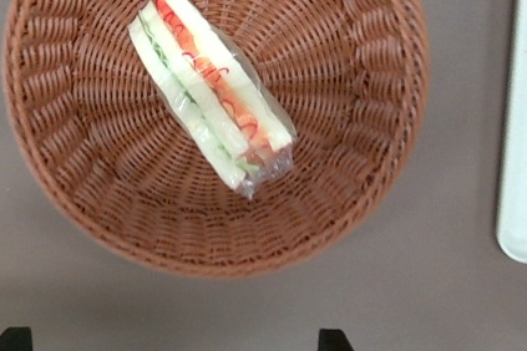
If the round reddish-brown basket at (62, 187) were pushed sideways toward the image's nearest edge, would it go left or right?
Left
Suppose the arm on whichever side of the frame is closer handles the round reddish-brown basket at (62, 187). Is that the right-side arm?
No
